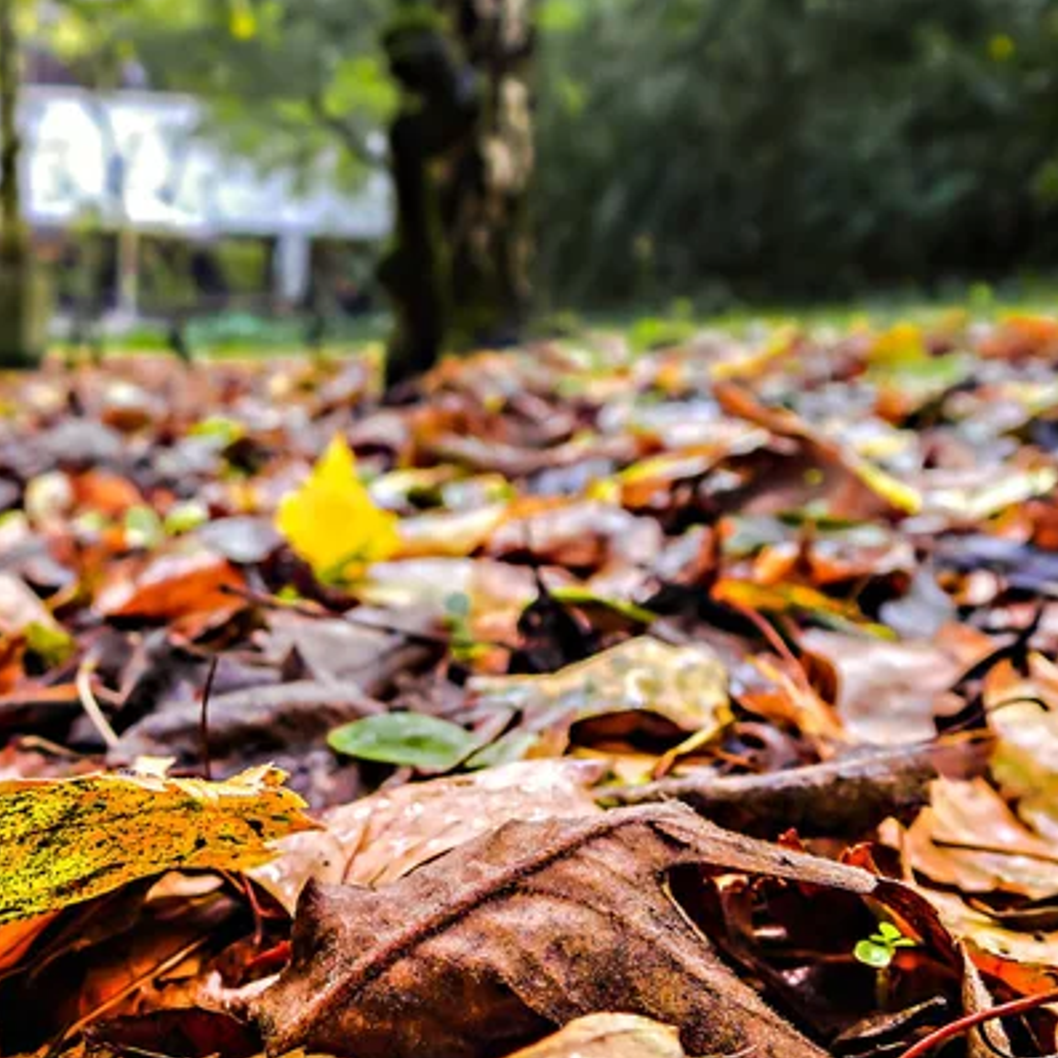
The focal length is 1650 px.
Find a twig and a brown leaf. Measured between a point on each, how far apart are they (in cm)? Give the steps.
Twig: at (950, 1035), depth ≈ 21.4 cm
Brown leaf: at (544, 955), depth ≈ 22.0 cm
Gap across the image ≈ 5.2 cm
Depth gap = 22.0 − 21.4 = 0.6 cm
Distance = √(gap across the image² + depth gap²) = √(5.2² + 0.6²) = 5.2 cm
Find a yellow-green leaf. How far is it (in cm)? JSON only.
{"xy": [17, 859], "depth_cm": 22.8}
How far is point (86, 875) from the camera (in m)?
0.234
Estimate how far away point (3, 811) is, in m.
0.223
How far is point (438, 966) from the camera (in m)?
0.222
